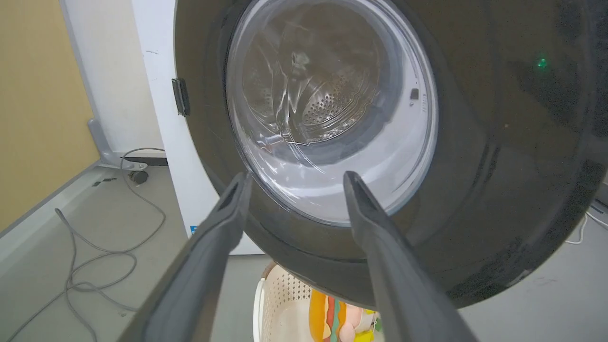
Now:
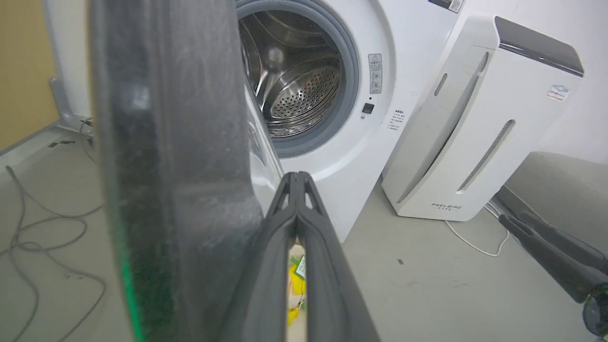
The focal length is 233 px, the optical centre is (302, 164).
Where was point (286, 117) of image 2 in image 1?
[318, 123]
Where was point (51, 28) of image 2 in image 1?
[83, 73]
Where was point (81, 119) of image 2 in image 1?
[120, 155]
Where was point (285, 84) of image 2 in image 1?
[314, 89]
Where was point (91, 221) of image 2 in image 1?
[139, 255]
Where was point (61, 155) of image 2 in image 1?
[105, 192]
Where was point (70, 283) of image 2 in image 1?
[125, 322]
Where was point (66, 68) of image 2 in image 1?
[101, 109]
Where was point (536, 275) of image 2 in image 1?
out of view
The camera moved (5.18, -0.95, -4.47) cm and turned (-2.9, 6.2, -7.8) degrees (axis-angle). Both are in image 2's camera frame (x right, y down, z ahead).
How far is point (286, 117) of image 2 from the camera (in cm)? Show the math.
In image 1: (318, 123)
Lens distortion: small
With the camera's turn undone = (318, 123) rotated by (2.9, -6.2, 7.8) degrees = (299, 112)
Shift in x = 299 - 286 = 13 px
Pixels from centre = 299 - 302 = -3 px
Depth = (focal length * move right - pixels from centre * move ahead) / shift = (233 * 5.18 - (-3) * (-4.47)) / 13 = (1206.94 - 13.41) / 13 = 1193.53 / 13 = 91.8 cm
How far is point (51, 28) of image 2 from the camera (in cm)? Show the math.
In image 1: (83, 73)
Lens distortion: too large to triangulate
Estimated depth ≈ 78.3 cm
